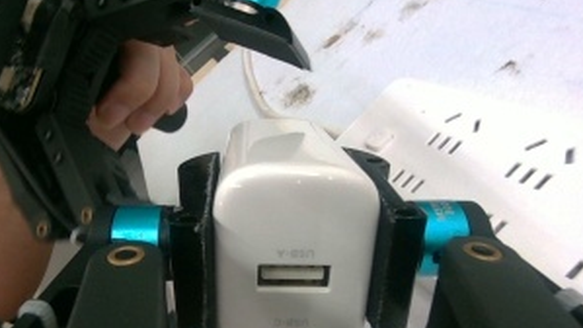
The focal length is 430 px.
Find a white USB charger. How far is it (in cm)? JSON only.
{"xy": [291, 258], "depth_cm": 8.7}
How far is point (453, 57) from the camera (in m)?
0.274
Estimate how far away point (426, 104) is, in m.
0.222
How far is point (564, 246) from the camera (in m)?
0.145
